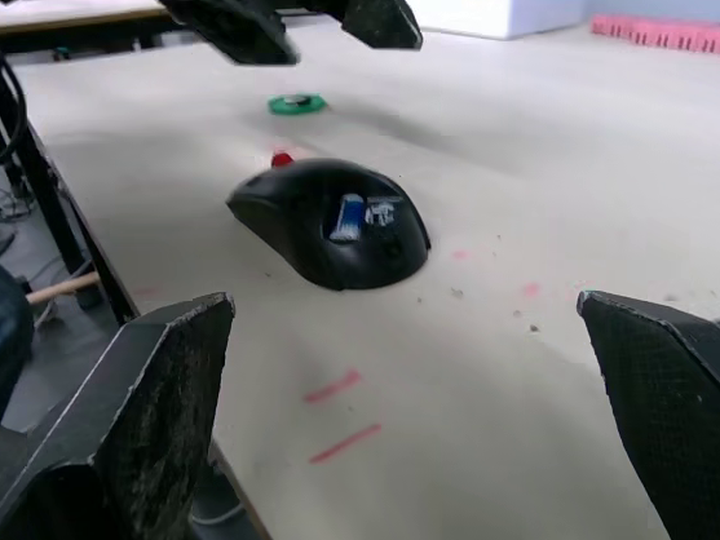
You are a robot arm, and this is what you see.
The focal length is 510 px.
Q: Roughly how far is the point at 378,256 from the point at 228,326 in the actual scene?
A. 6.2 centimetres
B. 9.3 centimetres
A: B
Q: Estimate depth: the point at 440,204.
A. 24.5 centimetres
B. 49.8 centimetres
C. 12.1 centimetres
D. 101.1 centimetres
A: A
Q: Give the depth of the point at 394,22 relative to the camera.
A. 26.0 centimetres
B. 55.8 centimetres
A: A
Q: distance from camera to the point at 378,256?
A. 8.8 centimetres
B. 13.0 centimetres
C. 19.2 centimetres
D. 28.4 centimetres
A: C
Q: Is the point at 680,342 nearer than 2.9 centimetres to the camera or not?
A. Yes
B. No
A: B
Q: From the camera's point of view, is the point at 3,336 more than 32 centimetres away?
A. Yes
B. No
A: A
